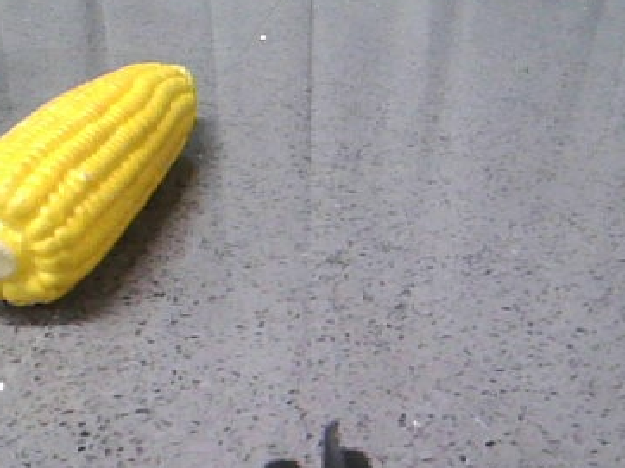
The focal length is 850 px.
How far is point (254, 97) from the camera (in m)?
0.456
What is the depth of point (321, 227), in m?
0.328
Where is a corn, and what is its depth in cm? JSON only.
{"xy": [64, 180], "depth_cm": 26.1}
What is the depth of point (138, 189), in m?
0.300
